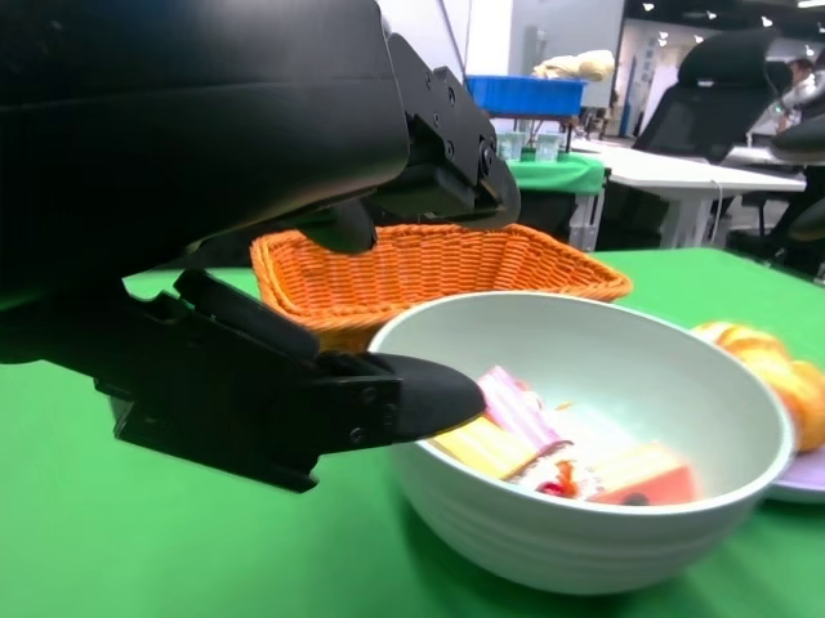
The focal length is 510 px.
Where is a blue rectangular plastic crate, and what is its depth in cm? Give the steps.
Position in the image: (526, 93)
Edge pixels: (524, 117), (526, 76)
Apparent size = sqrt((526 - 524)^2 + (117 - 76)^2) = 41 px
Actual size ≈ 8.3 cm
Distance from the camera = focal length * actual size / apparent size = 510 * 8.3 / 41 = 103.2 cm
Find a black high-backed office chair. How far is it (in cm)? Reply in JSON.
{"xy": [717, 77], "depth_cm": 182.7}
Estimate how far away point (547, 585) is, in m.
0.208
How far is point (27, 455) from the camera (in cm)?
31.5
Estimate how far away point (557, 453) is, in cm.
23.4
